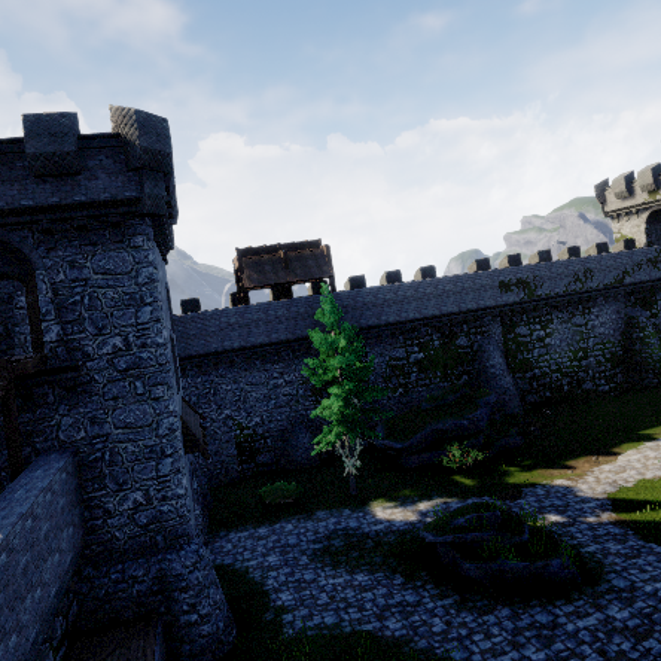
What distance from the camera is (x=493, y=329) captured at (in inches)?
1395

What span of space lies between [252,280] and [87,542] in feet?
59.5

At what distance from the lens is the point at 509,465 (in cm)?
2644

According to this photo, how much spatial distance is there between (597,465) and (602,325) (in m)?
16.7

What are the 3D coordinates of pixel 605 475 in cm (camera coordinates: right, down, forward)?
(1272, 661, 2387)

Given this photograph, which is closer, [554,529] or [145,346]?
[145,346]

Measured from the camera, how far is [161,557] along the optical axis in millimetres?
15415

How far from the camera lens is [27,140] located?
1304cm

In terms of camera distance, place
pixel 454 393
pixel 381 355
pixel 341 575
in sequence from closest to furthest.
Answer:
pixel 341 575
pixel 454 393
pixel 381 355

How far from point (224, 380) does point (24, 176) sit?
18306mm

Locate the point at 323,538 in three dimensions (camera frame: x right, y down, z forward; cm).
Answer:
(-37, 872, 2132)

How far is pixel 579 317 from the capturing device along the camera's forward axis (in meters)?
37.6

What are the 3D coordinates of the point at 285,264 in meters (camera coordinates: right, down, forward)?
(-3.07, -4.49, 31.09)

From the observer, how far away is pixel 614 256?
124ft

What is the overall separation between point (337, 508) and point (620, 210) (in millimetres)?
39323

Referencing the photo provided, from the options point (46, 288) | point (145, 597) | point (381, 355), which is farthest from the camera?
point (381, 355)

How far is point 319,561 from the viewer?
1965cm

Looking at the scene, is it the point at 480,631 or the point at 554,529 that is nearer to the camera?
the point at 480,631

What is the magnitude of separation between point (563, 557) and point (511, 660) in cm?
411

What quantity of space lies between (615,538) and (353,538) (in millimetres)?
9670

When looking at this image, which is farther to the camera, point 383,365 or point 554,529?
point 383,365

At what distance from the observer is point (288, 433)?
31291mm

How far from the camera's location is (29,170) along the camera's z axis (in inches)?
533
